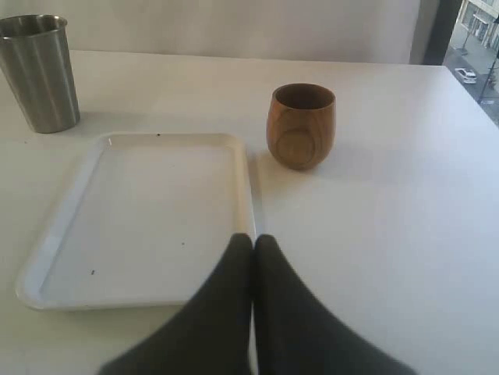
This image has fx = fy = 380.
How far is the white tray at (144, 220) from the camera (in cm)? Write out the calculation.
Physical size ≈ 19.2 cm
Edges: (48, 221), (253, 221)
Size in pixels = 253 − 48 = 205 px
Distance = focal length × physical size ÷ size in pixels = 380 × 19.2 ÷ 205 = 35.6 cm
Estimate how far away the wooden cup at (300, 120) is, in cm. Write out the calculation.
Physical size ≈ 10.2 cm
Edges: (300, 83), (300, 169)
Size in pixels = 169 − 83 = 86 px
Distance = focal length × physical size ÷ size in pixels = 380 × 10.2 ÷ 86 = 45.1 cm
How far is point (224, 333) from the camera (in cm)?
6.7
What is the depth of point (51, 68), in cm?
46.4
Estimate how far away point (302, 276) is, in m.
0.325
